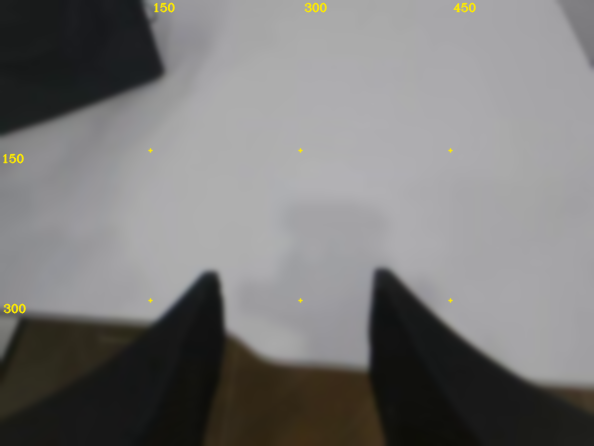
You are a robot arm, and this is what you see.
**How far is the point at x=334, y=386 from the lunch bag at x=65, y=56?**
about 97.0 centimetres

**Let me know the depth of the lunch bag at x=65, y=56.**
about 50.3 centimetres

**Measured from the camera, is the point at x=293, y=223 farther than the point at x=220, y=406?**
no

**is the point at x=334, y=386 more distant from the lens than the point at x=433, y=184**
yes

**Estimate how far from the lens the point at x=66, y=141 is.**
about 53.1 centimetres

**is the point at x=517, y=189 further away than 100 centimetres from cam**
no

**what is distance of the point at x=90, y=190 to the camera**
about 48.9 centimetres

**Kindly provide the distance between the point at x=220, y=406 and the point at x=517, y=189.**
about 91.6 centimetres

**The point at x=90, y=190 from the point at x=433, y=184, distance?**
about 37.1 centimetres

